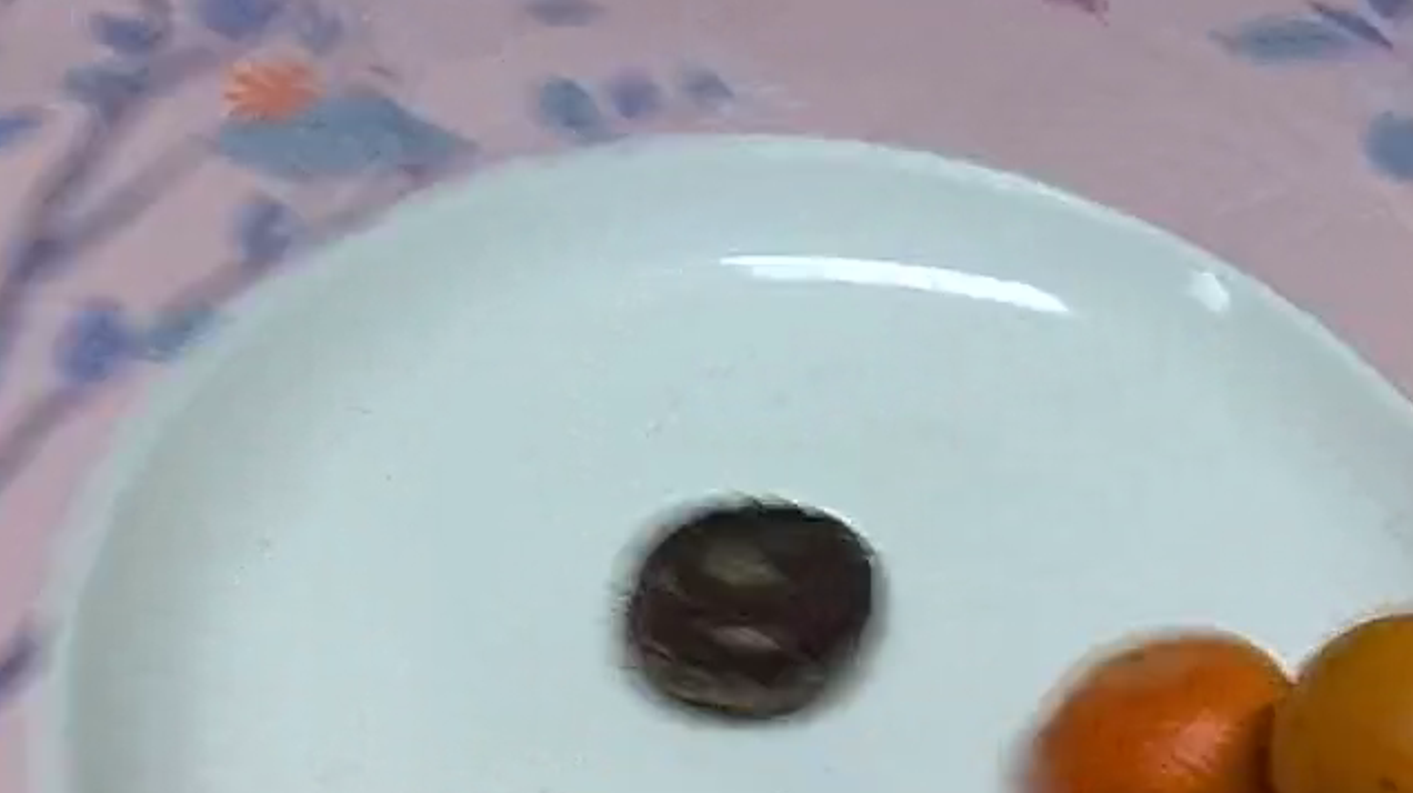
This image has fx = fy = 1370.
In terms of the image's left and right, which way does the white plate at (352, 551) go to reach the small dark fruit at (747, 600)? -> right
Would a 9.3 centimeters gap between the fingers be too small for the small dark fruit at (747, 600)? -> no
